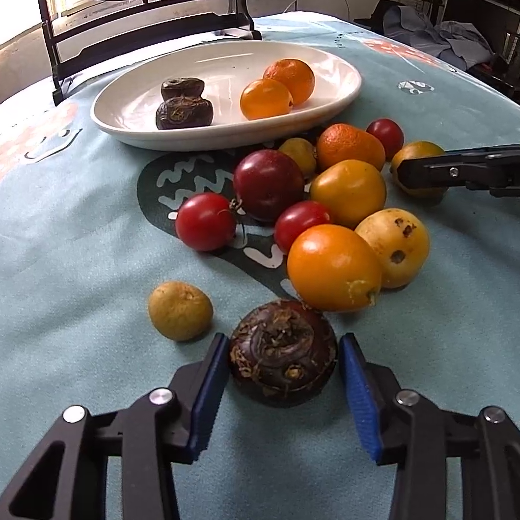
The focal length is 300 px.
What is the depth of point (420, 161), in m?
0.156
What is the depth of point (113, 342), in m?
0.122
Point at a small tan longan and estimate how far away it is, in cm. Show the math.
Location: (180, 311)
Opposite edges: (180, 281), (180, 342)
Size in pixels = 342 - 281 = 61 px
True size ≈ 2.5 cm
Depth = focal length × true size / size in pixels = 300 × 2.5 / 61 = 12.3 cm
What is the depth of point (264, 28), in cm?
49.3
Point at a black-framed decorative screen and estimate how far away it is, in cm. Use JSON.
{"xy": [148, 33], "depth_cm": 36.4}
